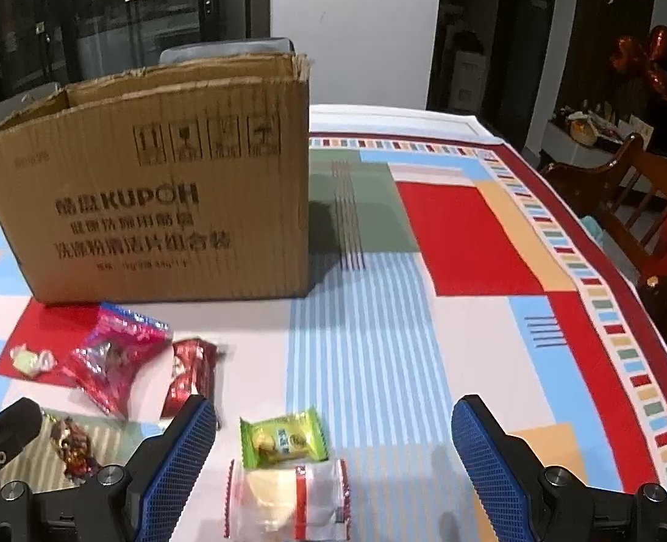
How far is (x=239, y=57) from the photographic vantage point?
27.6 centimetres

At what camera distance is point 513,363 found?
0.227m

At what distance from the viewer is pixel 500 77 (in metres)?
2.755

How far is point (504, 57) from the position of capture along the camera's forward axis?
104.21 inches

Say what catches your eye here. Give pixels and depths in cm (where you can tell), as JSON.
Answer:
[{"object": "clear-wrapped cake", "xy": [288, 500]}, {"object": "small green packet", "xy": [282, 439], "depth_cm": 17.4}, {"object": "table", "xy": [369, 322], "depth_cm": 25.3}]

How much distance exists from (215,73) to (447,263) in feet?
0.838

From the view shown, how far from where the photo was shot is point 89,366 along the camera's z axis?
0.181 metres

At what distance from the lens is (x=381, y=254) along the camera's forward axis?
309 millimetres

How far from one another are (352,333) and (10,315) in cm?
29.6

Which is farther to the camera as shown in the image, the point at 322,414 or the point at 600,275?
the point at 600,275

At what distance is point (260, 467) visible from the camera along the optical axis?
166 mm

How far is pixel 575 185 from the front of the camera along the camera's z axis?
627 mm

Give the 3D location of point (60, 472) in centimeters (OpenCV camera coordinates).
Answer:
(-16.1, 11.4, 15.2)

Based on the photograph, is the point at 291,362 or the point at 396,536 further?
the point at 291,362

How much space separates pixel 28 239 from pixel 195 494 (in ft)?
0.678

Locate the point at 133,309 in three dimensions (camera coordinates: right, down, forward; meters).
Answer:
(-0.150, 0.027, 0.252)

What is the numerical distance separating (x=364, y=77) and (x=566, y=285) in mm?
1210

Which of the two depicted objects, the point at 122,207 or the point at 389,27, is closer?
the point at 122,207
